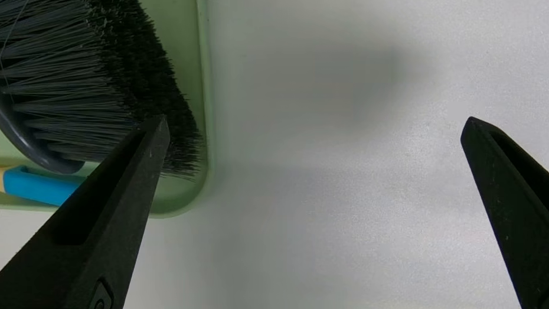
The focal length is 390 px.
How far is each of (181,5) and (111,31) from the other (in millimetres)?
44

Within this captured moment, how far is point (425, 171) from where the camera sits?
0.191 meters

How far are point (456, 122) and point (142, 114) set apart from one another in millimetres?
144

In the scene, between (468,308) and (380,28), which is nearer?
(380,28)

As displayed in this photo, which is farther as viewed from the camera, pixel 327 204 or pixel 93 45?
pixel 327 204

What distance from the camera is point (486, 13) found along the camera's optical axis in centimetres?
17.0

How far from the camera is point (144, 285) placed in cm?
23.7

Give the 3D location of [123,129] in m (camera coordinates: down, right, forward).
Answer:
(-0.010, -0.059, 0.152)

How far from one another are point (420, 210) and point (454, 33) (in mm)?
88

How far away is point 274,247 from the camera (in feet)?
0.707

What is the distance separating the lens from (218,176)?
21.0 centimetres

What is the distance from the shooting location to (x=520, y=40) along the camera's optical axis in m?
0.170

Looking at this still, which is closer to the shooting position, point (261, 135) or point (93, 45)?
point (93, 45)

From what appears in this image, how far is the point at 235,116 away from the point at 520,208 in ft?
0.454

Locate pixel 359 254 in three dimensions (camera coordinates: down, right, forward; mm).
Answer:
(54, 46, 208)

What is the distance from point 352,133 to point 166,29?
0.349 feet

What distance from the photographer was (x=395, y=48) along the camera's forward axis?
0.589 ft

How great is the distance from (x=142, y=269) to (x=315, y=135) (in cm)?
13.4

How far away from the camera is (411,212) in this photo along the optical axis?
0.198m

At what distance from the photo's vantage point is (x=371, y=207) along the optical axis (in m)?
0.201

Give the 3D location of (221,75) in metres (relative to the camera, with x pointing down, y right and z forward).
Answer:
(-0.040, -0.027, 0.196)

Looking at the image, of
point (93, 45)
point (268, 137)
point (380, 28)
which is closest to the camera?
point (93, 45)

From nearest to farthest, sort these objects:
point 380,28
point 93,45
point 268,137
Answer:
1. point 93,45
2. point 380,28
3. point 268,137
